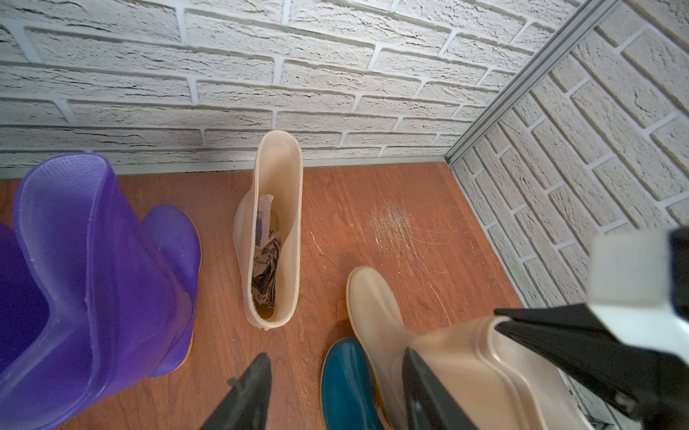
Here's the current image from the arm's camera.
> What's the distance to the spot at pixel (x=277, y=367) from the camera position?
15.2 inches
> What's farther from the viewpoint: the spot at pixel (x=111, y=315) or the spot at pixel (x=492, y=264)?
the spot at pixel (x=492, y=264)
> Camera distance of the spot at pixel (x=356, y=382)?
14.7 inches
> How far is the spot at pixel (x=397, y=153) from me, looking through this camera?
28.4 inches
